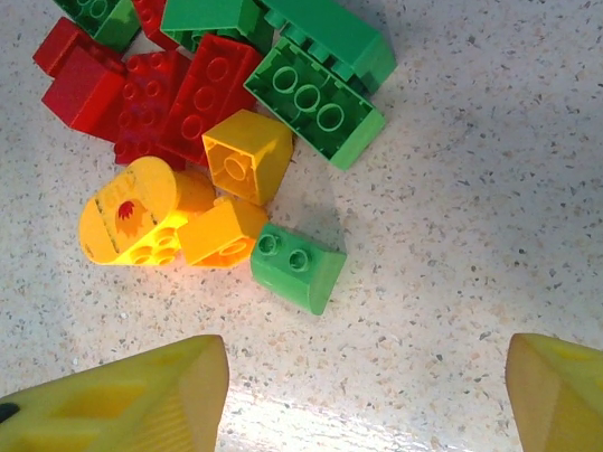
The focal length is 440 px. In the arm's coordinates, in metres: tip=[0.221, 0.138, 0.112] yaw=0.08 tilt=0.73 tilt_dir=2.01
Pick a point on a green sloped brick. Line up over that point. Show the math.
Green sloped brick: at (297, 266)
Where the gripper would land: (438, 323)
Error right in the image ≈ -0.052 m
Error up in the image ≈ 0.024 m
Image right, in the arm's axes = (cos(yaw), sin(yaw)) = (cos(0.08), sin(0.08)) = (0.997, 0.080)
Image up, in the arm's axes = (-sin(yaw), cos(yaw)) = (-0.080, 0.997)
Move = error right × image right + error up × image up = -0.052 × (0.997, 0.080) + 0.024 × (-0.080, 0.997) = (-0.054, 0.020) m
Target = tip + move = (0.221, 0.138) + (-0.054, 0.020) = (0.167, 0.158) m
Distance to move = √((-0.054)² + 0.020²) = 0.058 m
Lined up already (within 0.02 m)? 0.058 ≥ 0.02, so no
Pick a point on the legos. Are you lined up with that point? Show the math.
Legos: at (224, 90)
Where the gripper would land: (438, 323)
Error right in the image ≈ -0.099 m
Error up in the image ≈ 0.114 m
Image right, in the arm's axes = (cos(yaw), sin(yaw)) = (cos(0.08), sin(0.08)) = (0.997, 0.080)
Image up, in the arm's axes = (-sin(yaw), cos(yaw)) = (-0.080, 0.997)
Move = error right × image right + error up × image up = -0.099 × (0.997, 0.080) + 0.114 × (-0.080, 0.997) = (-0.108, 0.106) m
Target = tip + move = (0.221, 0.138) + (-0.108, 0.106) = (0.113, 0.244) m
Distance to move = √((-0.108)² + 0.106²) = 0.151 m
Lined up (within 0.02 m)? 0.151 ≥ 0.02, so no
